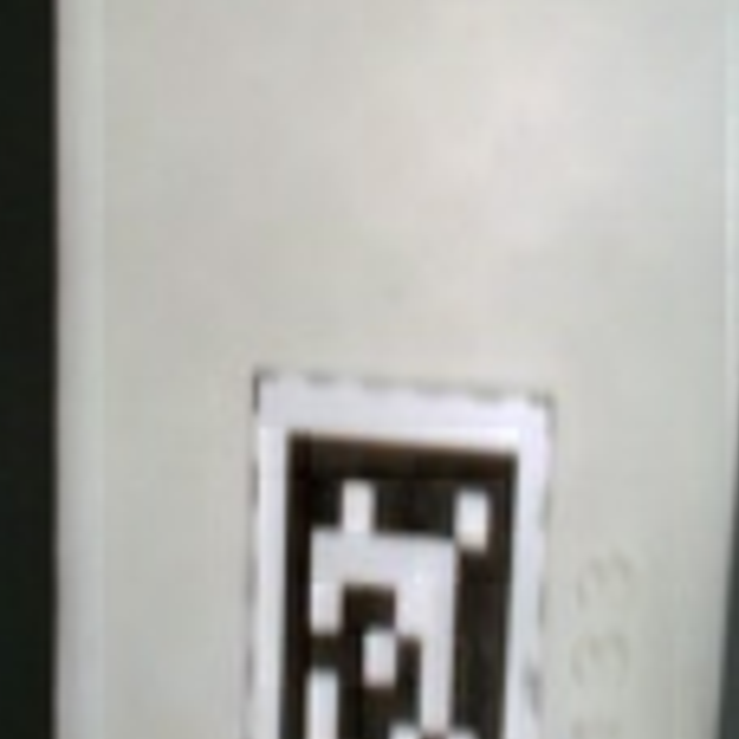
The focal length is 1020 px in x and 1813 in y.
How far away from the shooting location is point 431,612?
0.090 meters

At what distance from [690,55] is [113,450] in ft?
0.171

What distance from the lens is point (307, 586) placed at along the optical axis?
90 mm

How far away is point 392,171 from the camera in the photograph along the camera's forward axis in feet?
0.280

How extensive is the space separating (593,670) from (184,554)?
36 mm

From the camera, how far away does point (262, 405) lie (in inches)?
3.43

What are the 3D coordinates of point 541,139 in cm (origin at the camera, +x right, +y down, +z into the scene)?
(1.4, -1.1, 8.6)

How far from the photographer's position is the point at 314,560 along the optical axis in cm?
8.9

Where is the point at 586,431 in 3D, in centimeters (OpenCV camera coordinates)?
(1.9, 0.3, 8.9)

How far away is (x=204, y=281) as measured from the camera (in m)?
0.086

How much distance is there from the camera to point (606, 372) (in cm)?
8.8

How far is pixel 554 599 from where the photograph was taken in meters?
0.090

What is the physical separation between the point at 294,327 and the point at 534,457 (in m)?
0.022

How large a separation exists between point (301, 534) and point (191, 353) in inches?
0.51

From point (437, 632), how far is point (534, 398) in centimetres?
1.4

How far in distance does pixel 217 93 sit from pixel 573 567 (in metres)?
0.038

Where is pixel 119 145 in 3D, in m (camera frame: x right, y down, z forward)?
(-0.021, -0.010, 0.084)

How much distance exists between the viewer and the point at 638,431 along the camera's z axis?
3.49 inches
